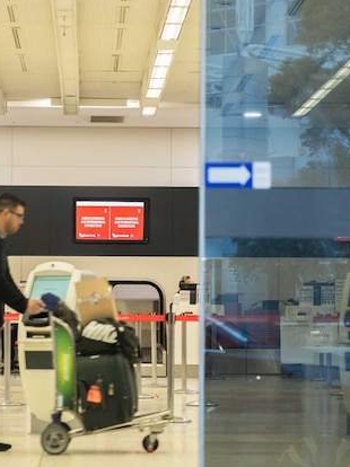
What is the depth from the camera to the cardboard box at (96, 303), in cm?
679.3
